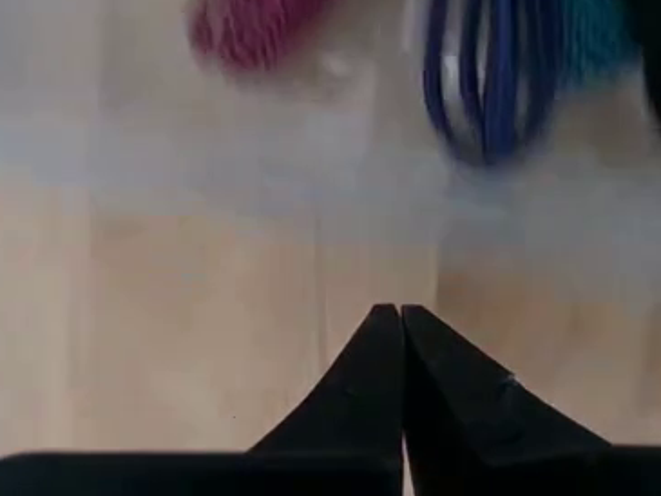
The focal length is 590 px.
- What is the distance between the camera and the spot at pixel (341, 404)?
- 68 mm
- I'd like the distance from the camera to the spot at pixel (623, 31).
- 114 mm
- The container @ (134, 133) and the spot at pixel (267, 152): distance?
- 36 mm
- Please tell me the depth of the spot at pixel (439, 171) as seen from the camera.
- 132 mm
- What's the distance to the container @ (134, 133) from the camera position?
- 151 mm
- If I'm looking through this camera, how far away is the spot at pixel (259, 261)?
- 147 mm
